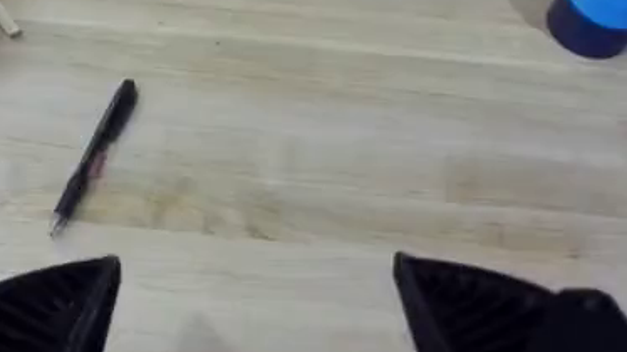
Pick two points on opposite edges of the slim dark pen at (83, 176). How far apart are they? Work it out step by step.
Actual size ≈ 13.9 cm
Opposite edges: (51, 235), (134, 84)
Apparent size = sqrt((134 - 51)^2 + (235 - 84)^2) = 172 px
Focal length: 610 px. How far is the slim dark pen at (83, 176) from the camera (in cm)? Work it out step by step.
Depth = focal length * actual size / apparent size = 610 * 13.9 / 172 = 49.3 cm
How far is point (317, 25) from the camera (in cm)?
53.6
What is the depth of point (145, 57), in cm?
51.7
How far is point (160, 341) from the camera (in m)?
0.418
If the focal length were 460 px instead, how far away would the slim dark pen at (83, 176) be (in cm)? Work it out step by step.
Depth = focal length * actual size / apparent size = 460 * 13.9 / 172 = 37.2 cm
